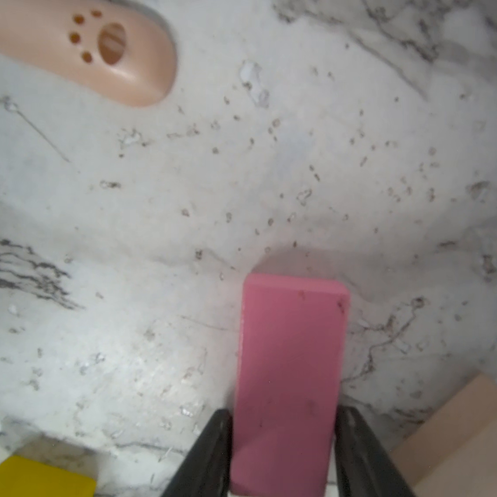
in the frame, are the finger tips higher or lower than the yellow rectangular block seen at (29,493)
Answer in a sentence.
In the frame, the finger tips appear higher than the yellow rectangular block seen at (29,493).
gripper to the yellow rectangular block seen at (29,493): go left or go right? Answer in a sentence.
In the photo, the yellow rectangular block seen at (29,493) is found to the left of the gripper.
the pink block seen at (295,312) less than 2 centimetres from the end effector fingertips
no
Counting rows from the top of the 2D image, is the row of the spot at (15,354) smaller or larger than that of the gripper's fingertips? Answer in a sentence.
The row number is smaller for the spot at (15,354).
